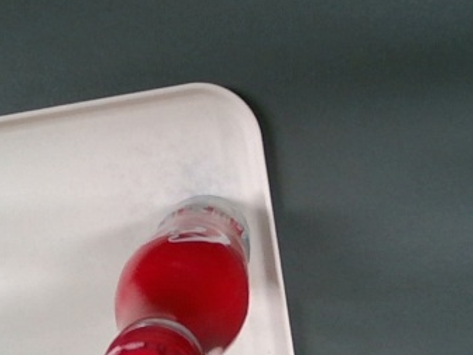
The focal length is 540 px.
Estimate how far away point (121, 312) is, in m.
0.206
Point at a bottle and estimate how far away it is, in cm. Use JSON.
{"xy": [181, 299], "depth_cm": 19.6}
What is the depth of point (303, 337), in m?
0.326
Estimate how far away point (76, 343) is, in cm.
32.9
